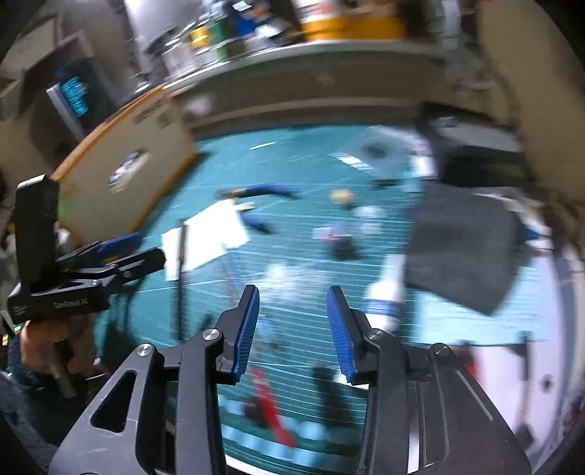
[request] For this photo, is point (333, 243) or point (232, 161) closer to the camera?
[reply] point (333, 243)
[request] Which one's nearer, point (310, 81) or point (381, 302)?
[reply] point (381, 302)
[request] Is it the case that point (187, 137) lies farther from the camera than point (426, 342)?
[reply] yes
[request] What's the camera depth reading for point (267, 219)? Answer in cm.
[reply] about 24.2 centimetres
